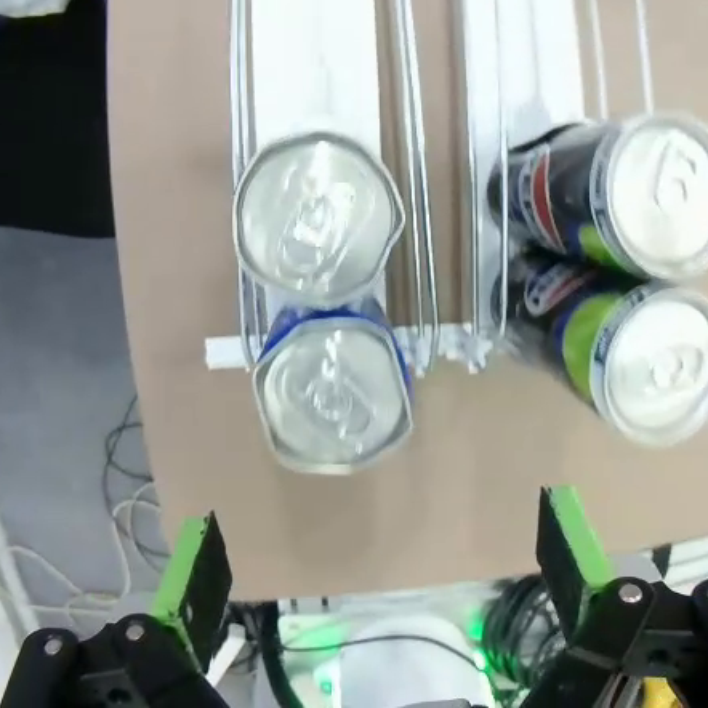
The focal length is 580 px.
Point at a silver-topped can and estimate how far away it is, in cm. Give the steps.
Location: (316, 202)
Opposite edges: (243, 175), (386, 257)
Size in pixels = √((386 - 243)² + (257 - 175)²) = 165 px
Actual size ≈ 4.9 cm
Depth = focal length × actual size / size in pixels = 580 × 4.9 / 165 = 17.2 cm
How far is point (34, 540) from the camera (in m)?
1.307
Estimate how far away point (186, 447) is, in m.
0.333
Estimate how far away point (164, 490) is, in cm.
33.9
